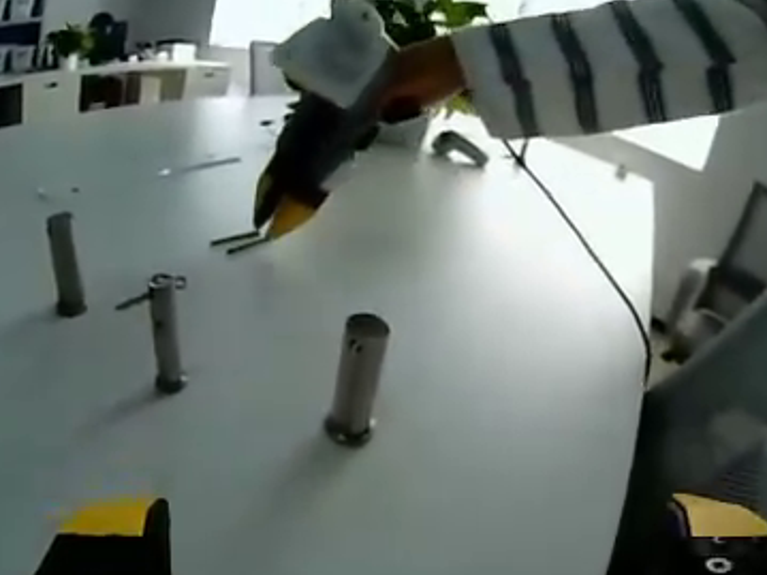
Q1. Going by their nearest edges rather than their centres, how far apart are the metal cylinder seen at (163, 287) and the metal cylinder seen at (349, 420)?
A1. 3.1 inches

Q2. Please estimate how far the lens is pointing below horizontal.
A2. 28°

